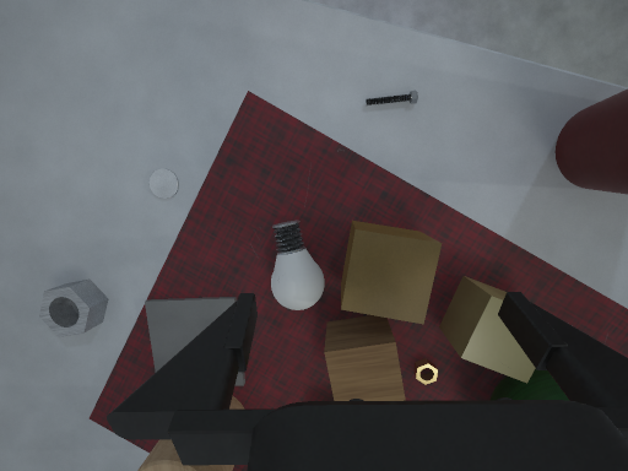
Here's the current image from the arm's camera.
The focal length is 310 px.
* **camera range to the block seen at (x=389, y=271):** 15.4cm
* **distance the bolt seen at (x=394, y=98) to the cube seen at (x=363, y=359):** 14.7cm
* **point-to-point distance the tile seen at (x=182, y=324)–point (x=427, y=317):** 16.3cm
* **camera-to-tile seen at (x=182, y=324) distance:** 21.1cm
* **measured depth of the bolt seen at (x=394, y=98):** 17.8cm
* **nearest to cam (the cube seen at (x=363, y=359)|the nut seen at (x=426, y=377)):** The cube
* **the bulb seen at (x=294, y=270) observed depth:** 17.3cm
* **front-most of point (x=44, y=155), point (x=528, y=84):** Point (x=528, y=84)
